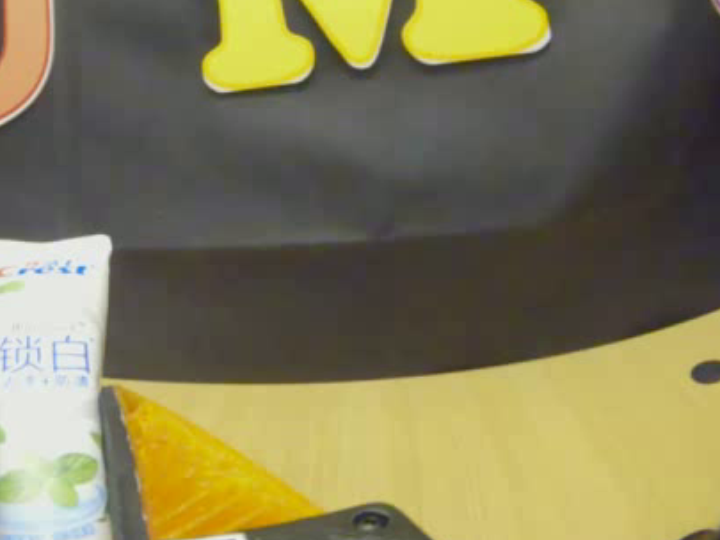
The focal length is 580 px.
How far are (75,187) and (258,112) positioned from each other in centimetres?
22.2

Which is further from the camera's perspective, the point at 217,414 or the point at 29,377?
the point at 217,414

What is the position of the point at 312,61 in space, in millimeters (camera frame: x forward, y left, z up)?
(533, 38, 227)

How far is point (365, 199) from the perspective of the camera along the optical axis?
0.553m

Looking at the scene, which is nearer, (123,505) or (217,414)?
(123,505)

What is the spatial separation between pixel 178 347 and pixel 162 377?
0.158 feet

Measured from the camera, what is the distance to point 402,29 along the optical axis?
52.3 centimetres

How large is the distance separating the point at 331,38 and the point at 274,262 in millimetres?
254

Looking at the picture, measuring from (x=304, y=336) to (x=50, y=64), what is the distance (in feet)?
1.472

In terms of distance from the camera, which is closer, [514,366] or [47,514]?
[47,514]

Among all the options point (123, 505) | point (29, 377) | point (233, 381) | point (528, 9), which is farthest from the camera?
point (233, 381)

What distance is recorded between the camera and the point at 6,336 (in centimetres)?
11.9

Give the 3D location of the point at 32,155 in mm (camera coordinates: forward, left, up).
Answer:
(553, 364, 143)

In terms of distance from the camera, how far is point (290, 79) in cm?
53.6

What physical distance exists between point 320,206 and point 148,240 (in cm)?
18.2

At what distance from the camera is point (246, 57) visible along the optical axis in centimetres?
53.3

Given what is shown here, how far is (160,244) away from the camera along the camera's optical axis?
562 mm

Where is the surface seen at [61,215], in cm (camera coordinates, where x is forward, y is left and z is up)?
(56.0, 32.3, 6.3)

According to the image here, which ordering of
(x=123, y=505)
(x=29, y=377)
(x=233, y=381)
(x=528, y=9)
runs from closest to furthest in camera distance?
(x=123, y=505) → (x=29, y=377) → (x=528, y=9) → (x=233, y=381)

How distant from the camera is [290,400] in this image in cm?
58.2

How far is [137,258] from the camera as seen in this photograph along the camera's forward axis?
1.853ft

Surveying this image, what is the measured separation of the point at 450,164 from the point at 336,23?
190 millimetres

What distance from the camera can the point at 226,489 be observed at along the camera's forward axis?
0.101 m
